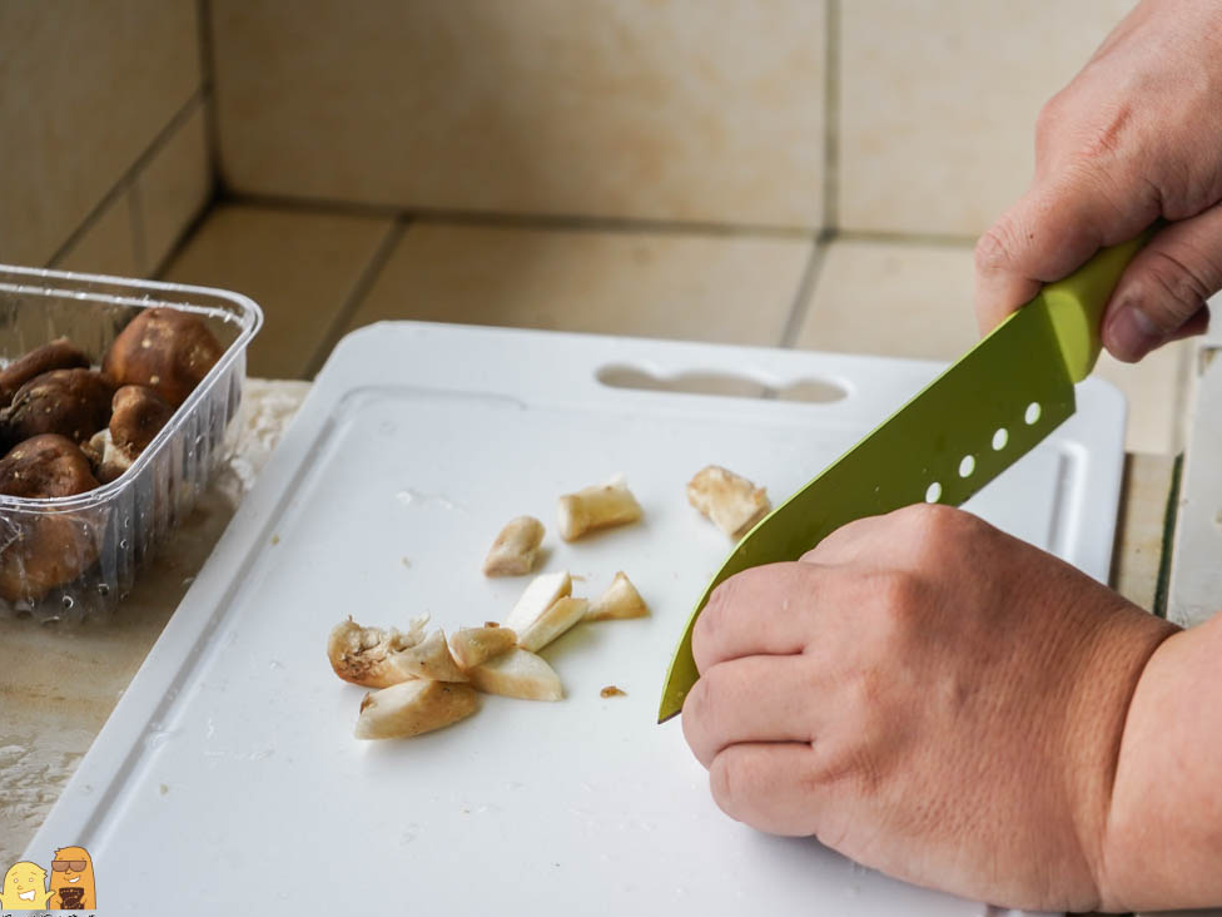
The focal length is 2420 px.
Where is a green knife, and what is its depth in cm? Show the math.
Position in the image: (942, 431)
Edges: (657, 710), (1144, 238)
Size in pixels = √((1144 - 657)² + (710 - 238)²) = 678 px
True size ≈ 23.1 cm
Depth = focal length · true size / size in pixels = 2420 · 23.1 / 678 = 82.5 cm
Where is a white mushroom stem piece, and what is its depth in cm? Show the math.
Position in the image: (391, 654)
Edges: (329, 649), (453, 660)
Size in pixels = √((453 - 329)² + (660 - 649)²) = 124 px
True size ≈ 4.2 cm
Depth = focal length · true size / size in pixels = 2420 · 4.2 / 124 = 82.0 cm
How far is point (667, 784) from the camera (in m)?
0.778
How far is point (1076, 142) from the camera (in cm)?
82.1
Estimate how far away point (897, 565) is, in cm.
74.4
